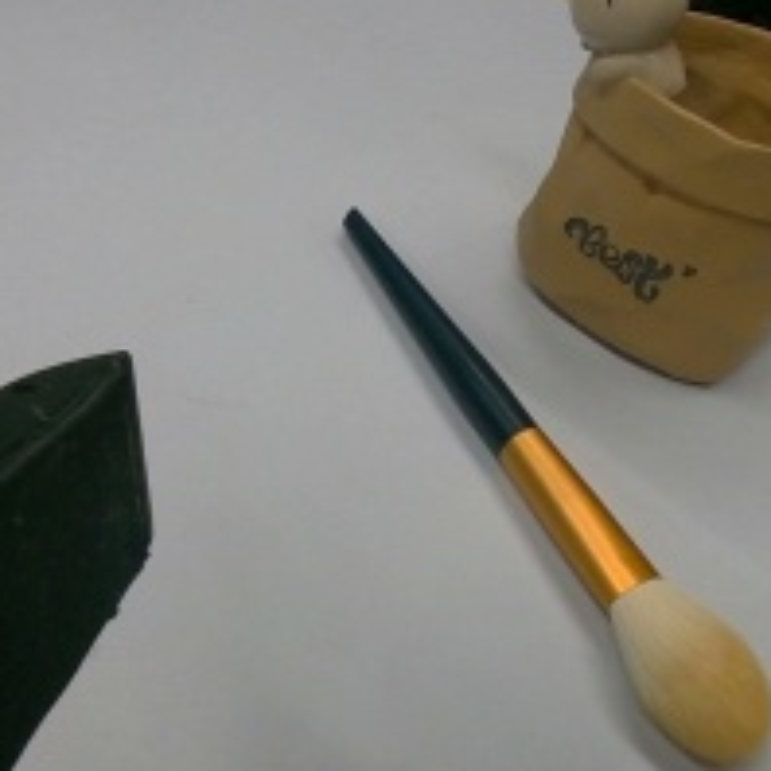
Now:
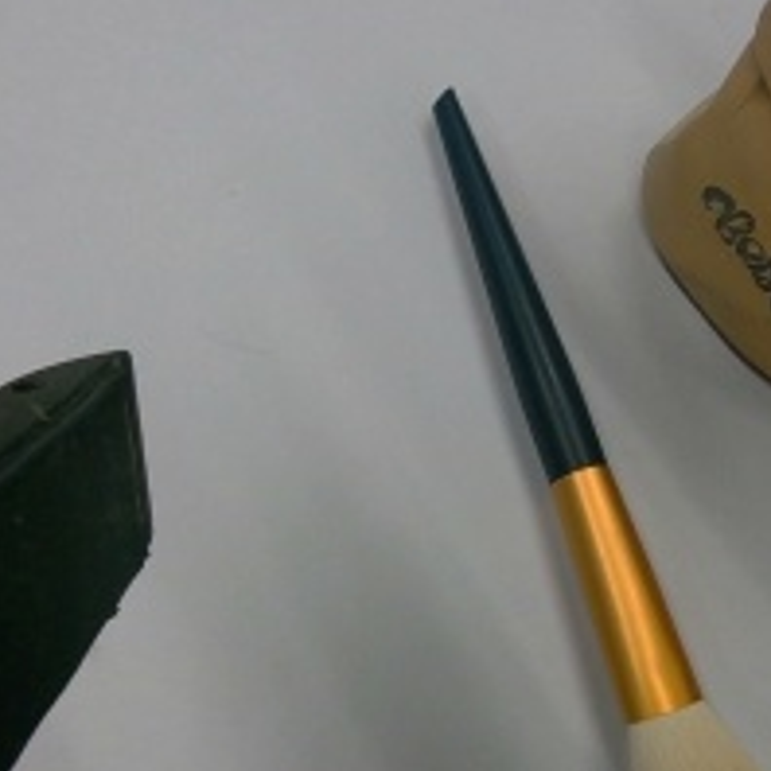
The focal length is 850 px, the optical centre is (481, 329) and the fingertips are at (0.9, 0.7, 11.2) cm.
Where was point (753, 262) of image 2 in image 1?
[613, 263]
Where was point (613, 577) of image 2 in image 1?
[564, 500]
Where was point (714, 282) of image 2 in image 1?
[589, 294]
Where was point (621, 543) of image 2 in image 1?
[563, 475]
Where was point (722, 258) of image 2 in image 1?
[590, 271]
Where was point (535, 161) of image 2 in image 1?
[430, 252]
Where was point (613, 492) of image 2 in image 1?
[549, 445]
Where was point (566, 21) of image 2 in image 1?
[430, 162]
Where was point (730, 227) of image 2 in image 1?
[590, 243]
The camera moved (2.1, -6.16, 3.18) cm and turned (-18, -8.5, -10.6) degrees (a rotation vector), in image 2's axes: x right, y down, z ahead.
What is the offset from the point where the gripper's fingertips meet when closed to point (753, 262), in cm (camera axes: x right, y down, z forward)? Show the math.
In image 1: (613, 263)
Lens distortion: small
With the camera's turn undone = (613, 263) rotated by (18, 8.5, 10.6) degrees = (800, 13)
Disparity in y = 13 − 262 = -249 px
Pixels from centre = 13 − 329 = -316 px
Depth = (focal length × move down − pixels from centre × move ahead) / disparity = (850 × (-6.16) − (-316) × 3.18) / (-249) = (-5236 − (-1004.88)) / (-249) = -4231.12 / (-249) = 17.0 cm
Right of the camera = (x − centre x) × depth / focal length = (753 − 481) × 17.0 / 850 = 5.4 cm
Down from the camera = (y − centre y) × depth / focal length = (262 − 329) × 17.0 / 850 = -1.3 cm
Offset = (right, down, depth) − fingertips = (5.4, -1.3, 17.0) − (0.9, 0.7, 11.2) = (4.5, -2.0, 5.8) cm
Between the fingers? no
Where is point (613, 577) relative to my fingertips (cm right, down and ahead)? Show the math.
In image 1: (564, 500)
Lens distortion: small
With the camera's turn undone = (564, 500) rotated by (18, 8.5, 10.6) degrees = (683, 256)
Disparity in y = 256 − 577 = -321 px
Pixels from centre = 256 − 329 = -73 px
Depth = (focal length × move down − pixels from centre × move ahead) / disparity = (850 × (-6.16) − (-73) × 3.18) / (-321) = (-5236 − (-232.14)) / (-321) = -5003.86 / (-321) = 15.6 cm
Right of the camera = (x − centre x) × depth / focal length = (613 − 481) × 15.6 / 850 = 2.4 cm
Down from the camera = (y − centre y) × depth / focal length = (577 − 329) × 15.6 / 850 = 4.6 cm
Offset = (right, down, depth) − fingertips = (2.4, 4.6, 15.6) − (0.9, 0.7, 11.2) = (1.5, 3.9, 4.4) cm
Between the fingers? no
